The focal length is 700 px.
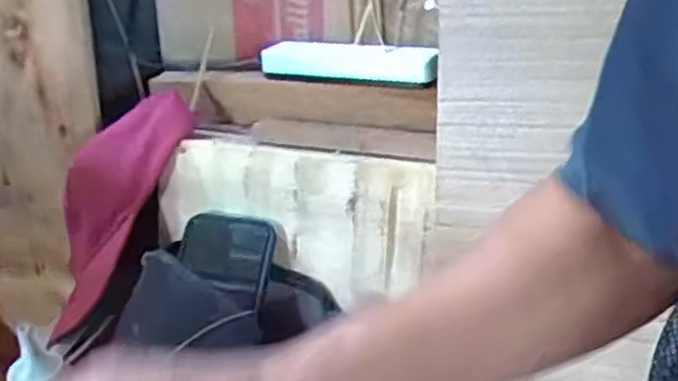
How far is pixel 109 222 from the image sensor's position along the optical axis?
63.9 cm

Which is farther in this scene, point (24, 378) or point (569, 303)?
point (24, 378)

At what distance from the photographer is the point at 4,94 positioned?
76.7 centimetres

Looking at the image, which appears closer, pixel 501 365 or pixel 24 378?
pixel 501 365

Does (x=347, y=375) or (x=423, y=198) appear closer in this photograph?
(x=347, y=375)

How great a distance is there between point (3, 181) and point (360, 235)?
444 mm

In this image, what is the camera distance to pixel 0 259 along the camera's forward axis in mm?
832

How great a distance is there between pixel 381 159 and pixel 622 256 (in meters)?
0.290

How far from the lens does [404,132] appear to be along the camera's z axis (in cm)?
63.7

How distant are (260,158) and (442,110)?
0.550ft

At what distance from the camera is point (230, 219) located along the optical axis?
2.061 ft

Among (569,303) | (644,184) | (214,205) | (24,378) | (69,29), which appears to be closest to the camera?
(644,184)

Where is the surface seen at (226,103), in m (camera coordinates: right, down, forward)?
(-0.110, -0.085, 0.688)

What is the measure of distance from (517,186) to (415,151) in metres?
0.113

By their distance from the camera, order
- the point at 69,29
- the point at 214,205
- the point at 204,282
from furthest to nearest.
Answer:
the point at 69,29, the point at 214,205, the point at 204,282

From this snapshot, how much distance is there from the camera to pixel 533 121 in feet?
1.700

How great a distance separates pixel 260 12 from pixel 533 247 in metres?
0.491

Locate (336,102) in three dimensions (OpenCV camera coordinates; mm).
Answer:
(-3, -82, 657)

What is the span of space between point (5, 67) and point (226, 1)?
24.7cm

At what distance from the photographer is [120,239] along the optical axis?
0.627m

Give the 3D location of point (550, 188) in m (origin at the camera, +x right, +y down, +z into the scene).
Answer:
(0.107, -0.001, 0.357)

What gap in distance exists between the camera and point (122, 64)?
835mm

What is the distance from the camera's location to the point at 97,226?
0.635 meters
